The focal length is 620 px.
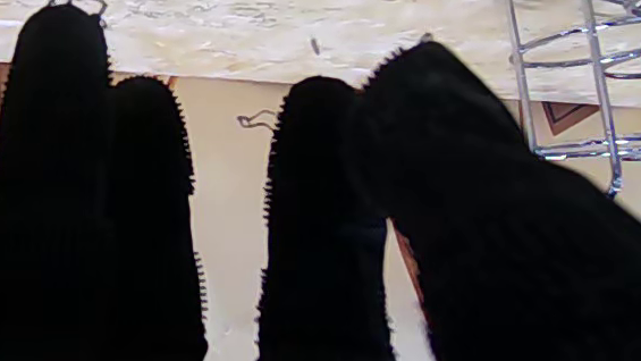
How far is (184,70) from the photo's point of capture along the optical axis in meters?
0.363

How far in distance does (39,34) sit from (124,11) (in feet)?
0.598

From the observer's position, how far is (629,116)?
62.2 cm

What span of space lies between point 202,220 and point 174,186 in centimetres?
26.0

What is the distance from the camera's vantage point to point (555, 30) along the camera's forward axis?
1.161 feet

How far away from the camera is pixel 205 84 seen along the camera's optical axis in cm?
38.5

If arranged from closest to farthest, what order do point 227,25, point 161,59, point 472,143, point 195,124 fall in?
point 472,143 < point 227,25 < point 161,59 < point 195,124

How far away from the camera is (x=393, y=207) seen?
0.253ft

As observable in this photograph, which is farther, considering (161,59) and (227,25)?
(161,59)

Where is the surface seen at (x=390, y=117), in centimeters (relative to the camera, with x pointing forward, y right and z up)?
(7.7, 0.8, 0.8)

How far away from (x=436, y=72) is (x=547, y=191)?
0.75 inches

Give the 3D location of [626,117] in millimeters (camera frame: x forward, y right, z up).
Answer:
(621, 259, 59)

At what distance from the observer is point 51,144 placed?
83mm

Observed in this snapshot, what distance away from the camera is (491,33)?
0.348 meters

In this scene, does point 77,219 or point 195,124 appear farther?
point 195,124

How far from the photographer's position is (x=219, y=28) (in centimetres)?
29.6

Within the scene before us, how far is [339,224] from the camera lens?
0.110 m

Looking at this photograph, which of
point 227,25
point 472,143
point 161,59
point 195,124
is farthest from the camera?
point 195,124

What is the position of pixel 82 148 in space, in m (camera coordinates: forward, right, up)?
(0.085, -0.034, 0.004)

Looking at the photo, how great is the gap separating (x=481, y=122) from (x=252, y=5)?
0.211m

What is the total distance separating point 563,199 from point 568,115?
0.550 meters

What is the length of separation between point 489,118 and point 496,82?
421mm
